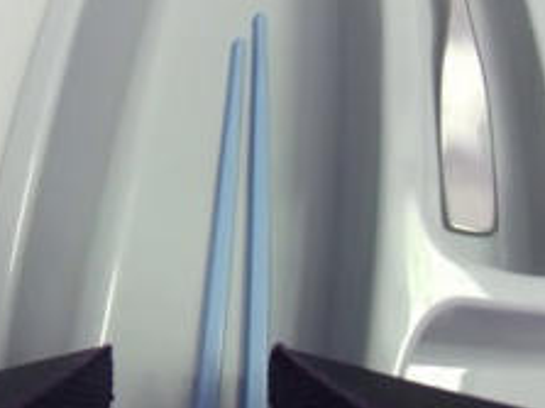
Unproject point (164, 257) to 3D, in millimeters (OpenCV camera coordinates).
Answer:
(-30, 15, 154)

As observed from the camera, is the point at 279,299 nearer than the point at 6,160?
No

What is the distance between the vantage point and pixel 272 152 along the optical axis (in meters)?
0.168

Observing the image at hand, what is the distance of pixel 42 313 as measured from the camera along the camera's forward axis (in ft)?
0.390

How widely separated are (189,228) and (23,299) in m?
0.058

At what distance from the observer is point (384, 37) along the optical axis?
0.129 metres

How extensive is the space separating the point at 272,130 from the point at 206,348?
6.9 centimetres

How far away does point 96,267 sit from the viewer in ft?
0.482

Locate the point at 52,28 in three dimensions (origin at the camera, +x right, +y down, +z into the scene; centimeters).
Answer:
(-5.3, -4.4, 12.3)

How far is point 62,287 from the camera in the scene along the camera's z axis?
0.129 meters

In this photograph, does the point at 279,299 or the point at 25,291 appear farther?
the point at 279,299

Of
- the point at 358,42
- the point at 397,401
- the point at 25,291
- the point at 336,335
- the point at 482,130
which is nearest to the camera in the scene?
the point at 397,401

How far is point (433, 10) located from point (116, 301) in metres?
0.151

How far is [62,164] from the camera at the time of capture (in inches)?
4.88

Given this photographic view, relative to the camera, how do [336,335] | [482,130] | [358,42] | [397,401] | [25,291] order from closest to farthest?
[397,401], [25,291], [336,335], [358,42], [482,130]

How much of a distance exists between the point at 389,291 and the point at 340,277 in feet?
0.095

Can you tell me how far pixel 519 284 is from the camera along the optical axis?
112 millimetres

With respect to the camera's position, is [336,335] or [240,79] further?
[240,79]

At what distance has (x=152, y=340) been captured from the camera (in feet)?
0.475

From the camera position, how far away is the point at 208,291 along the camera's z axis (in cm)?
15.1

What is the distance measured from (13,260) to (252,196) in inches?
2.90

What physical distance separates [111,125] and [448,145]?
105 millimetres

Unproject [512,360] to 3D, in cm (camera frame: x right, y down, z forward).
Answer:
(6.6, 4.1, 13.6)
